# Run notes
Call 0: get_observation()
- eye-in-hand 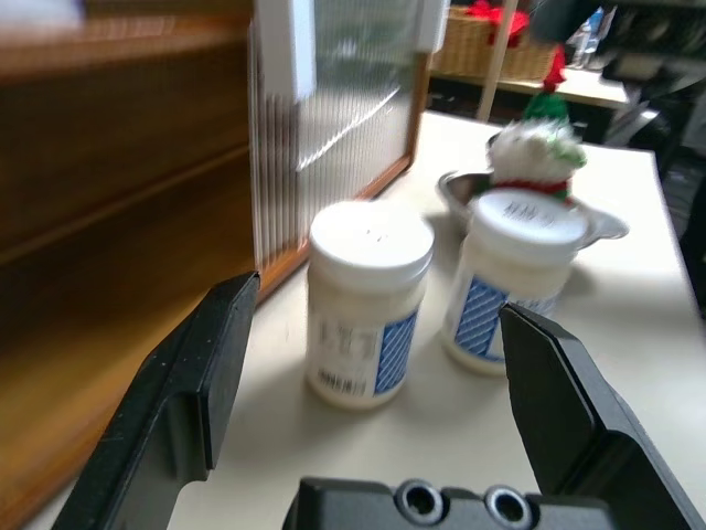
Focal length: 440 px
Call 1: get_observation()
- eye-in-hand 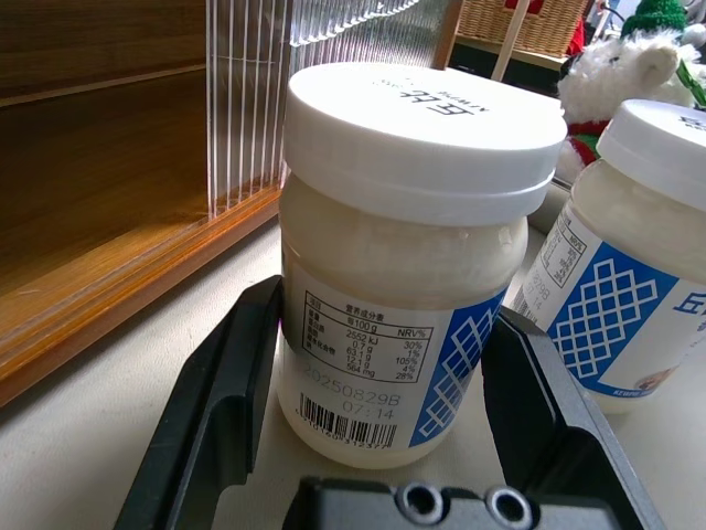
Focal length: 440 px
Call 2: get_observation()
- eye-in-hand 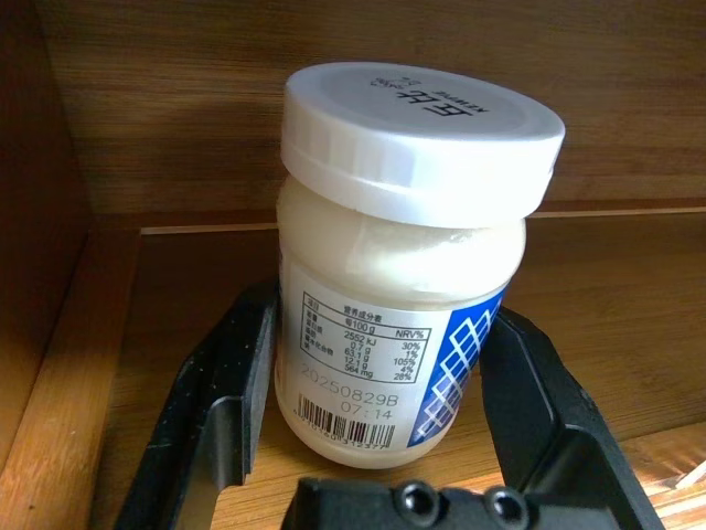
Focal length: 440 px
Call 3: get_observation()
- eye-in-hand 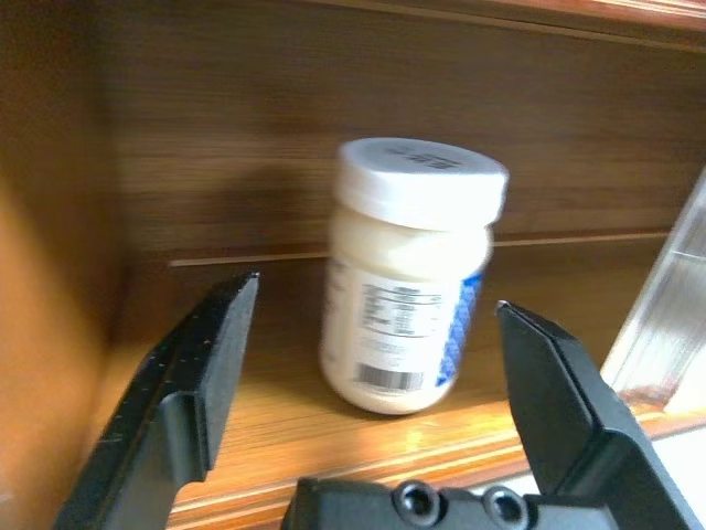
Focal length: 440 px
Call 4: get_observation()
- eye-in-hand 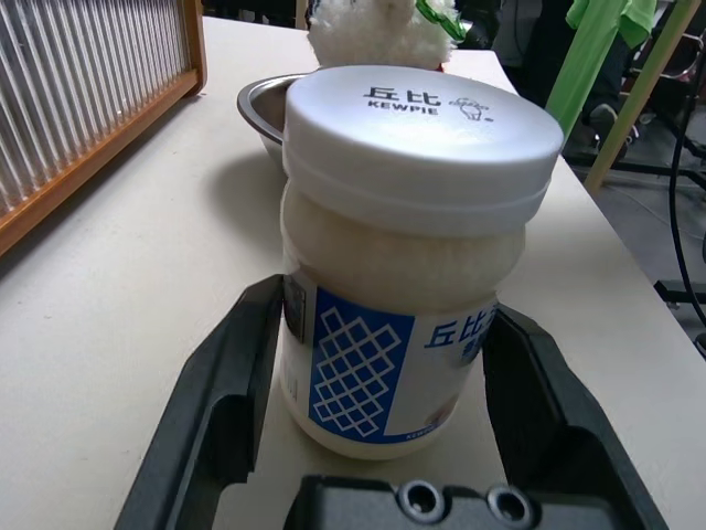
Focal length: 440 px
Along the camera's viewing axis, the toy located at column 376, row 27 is 0.205 m out.
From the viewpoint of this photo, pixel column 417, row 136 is 0.070 m away.
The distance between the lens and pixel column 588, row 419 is 0.072 m.
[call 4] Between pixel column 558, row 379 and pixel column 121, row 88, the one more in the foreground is pixel column 558, row 379.
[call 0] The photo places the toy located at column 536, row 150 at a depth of 0.320 m.
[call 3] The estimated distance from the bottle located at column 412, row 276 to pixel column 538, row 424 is 0.063 m.
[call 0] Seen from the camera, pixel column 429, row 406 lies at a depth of 0.241 m.
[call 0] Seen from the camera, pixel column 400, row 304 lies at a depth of 0.201 m.
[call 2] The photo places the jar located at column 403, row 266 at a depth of 0.075 m.
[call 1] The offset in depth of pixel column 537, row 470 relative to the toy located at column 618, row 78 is -0.143 m.
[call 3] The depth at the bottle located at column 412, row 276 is 0.141 m.
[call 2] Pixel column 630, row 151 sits 0.267 m from the camera.
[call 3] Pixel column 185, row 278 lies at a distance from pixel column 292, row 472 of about 0.136 m.
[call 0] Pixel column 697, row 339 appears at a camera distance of 0.300 m.
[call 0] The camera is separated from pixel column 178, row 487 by 0.073 m.
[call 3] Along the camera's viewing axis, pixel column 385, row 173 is 0.133 m out.
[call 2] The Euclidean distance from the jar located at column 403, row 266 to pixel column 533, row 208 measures 0.026 m.
